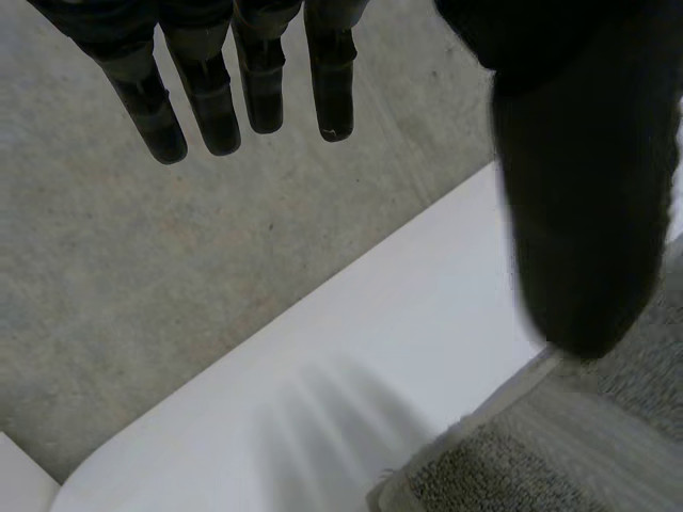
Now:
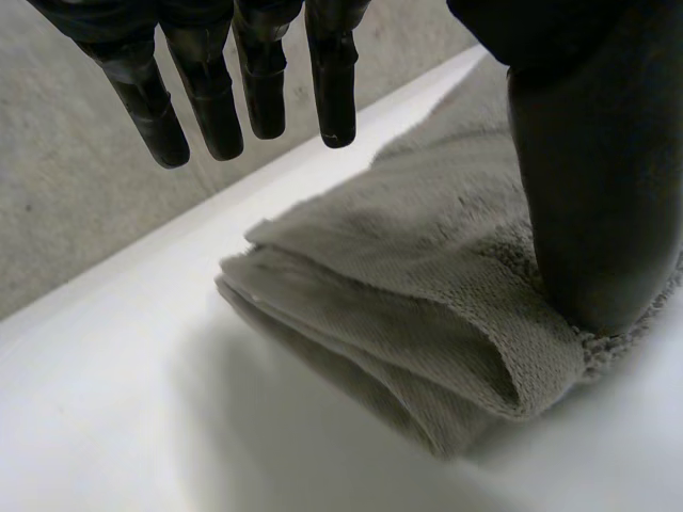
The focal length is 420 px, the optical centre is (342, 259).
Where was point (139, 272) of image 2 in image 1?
[385, 290]
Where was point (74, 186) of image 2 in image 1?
[307, 203]
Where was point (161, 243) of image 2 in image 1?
[395, 259]
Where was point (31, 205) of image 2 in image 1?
[273, 224]
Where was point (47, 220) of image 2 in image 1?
[285, 238]
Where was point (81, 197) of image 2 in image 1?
[313, 214]
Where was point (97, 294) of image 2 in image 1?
[346, 313]
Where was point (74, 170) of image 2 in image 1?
[308, 187]
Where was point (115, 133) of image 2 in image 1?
[343, 148]
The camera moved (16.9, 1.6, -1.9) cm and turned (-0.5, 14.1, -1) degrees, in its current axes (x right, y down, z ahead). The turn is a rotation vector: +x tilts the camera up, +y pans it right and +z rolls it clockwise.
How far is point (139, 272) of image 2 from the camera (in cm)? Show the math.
In image 1: (385, 290)
Lens distortion: small
With the camera's turn undone = (385, 290) rotated by (0.5, -14.1, 1) degrees = (281, 286)
Disparity in x = 281 − 139 = 142 px
Pixels from centre = 281 − 342 = -61 px
Depth = (focal length × move right − pixels from centre × move ahead) / disparity = (420 × 16.9 − (-61) × (-1.9)) / 142 = (7098 − 115.9) / 142 = 6982.1 / 142 = 49.2 cm
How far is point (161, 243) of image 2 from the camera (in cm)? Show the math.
In image 1: (395, 259)
Lens distortion: small
With the camera's turn undone = (395, 259) rotated by (0.5, -14.1, 1) degrees = (291, 255)
Disparity in x = 291 − 161 = 130 px
Pixels from centre = 291 − 342 = -51 px
Depth = (focal length × move right − pixels from centre × move ahead) / disparity = (420 × 16.9 − (-51) × (-1.9)) / 130 = (7098 − 96.9) / 130 = 7001.1 / 130 = 53.9 cm
